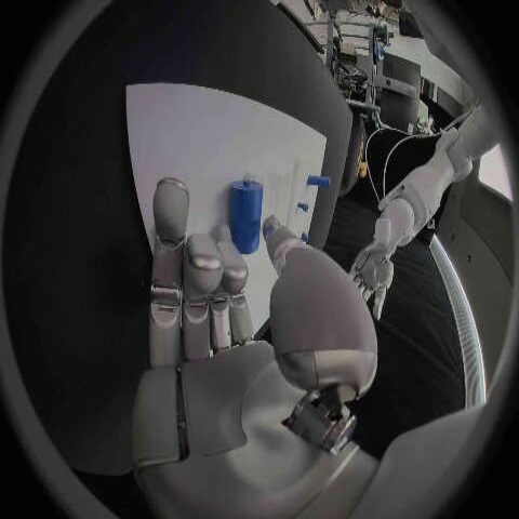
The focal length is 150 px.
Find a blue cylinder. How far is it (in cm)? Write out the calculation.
Location: (245, 214)
Opposite edges: (228, 217), (261, 217)
Size in the image = 261 - 228 = 33 px
Physical size ≈ 3.3 cm
Depth = focal length * physical size / size in the image = 150 * 3.3 / 33 = 15.0 cm
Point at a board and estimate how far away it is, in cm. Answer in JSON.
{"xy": [207, 130], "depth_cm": 10.2}
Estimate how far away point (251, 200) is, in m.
0.13
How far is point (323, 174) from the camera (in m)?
0.36
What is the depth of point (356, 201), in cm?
245.6
